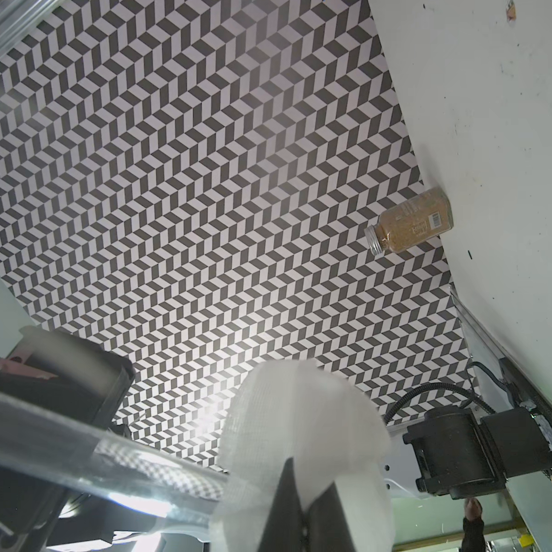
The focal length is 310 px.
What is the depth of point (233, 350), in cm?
73.8
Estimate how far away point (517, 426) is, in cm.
34.1
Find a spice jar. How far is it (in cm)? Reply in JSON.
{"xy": [412, 225], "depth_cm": 41.7}
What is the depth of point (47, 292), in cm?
73.5
